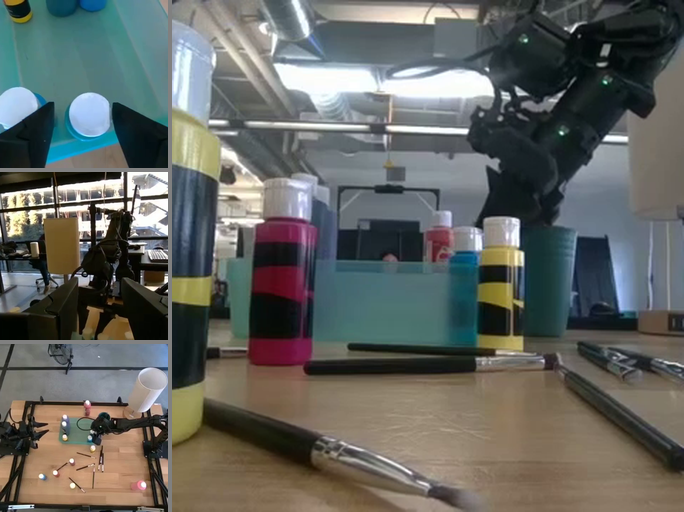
As far as I can tell, the yellow bottle at x=17, y=10 is 201 millimeters from the camera.
Between the white-capped blue bottle at x=88, y=116 and the surface at x=145, y=86, the one that lies farther from the camera is the surface at x=145, y=86.
The distance from the camera to the teal tray at x=146, y=60 comes out to 222 millimeters.
Of the surface at x=154, y=159 and the surface at x=149, y=14, the one farther from the camera is the surface at x=149, y=14.
The distance from the camera to the surface at x=77, y=141 is 181 millimeters.
In this image, the depth of the surface at x=99, y=80 is roughly 208 millimeters.
The distance from the camera to the surface at x=55, y=9 is 227 millimeters.
